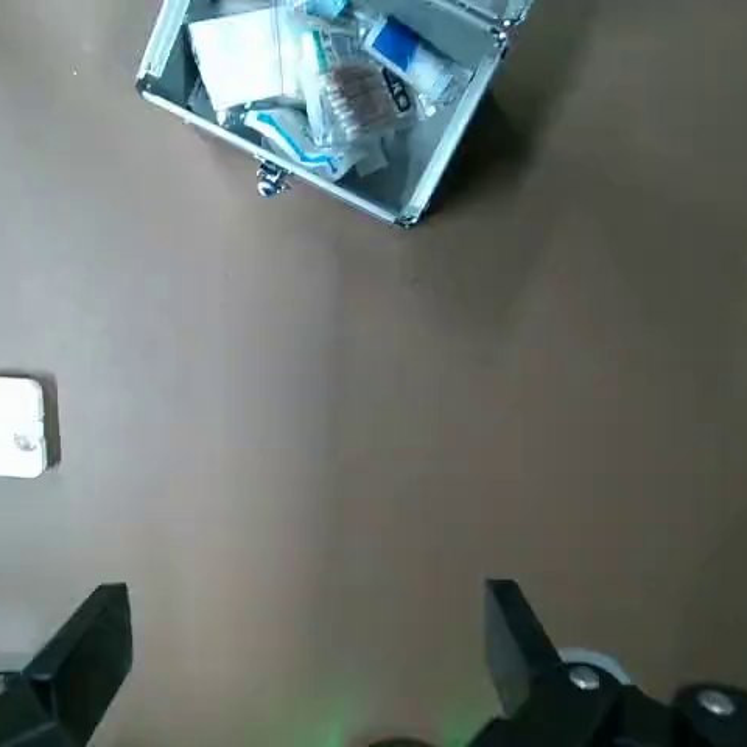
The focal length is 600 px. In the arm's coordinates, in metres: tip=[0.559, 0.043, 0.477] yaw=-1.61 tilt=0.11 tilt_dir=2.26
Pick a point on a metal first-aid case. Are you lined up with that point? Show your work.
Metal first-aid case: pixel (473, 31)
Where the gripper would land: (375, 343)
Error right in the image ~ 0.079 m
Error up in the image ~ 0.254 m
Image right, in the arm's axes = (cos(yaw), sin(yaw)) = (cos(-1.61), sin(-1.61)) = (-0.039, -0.999)
Image up, in the arm's axes = (-sin(yaw), cos(yaw)) = (0.999, -0.039)
Move = error right * image right + error up * image up = 0.079 * (-0.039, -0.999) + 0.254 * (0.999, -0.039) = (0.251, -0.089) m
Target = tip + move = (0.559, 0.043) + (0.251, -0.089) = (0.810, -0.046) m
Length of the move = sqrt(0.251**2 + (-0.089)**2) = 0.266 m
Lined up (within 0.02 m)? 0.266 >= 0.02, so no
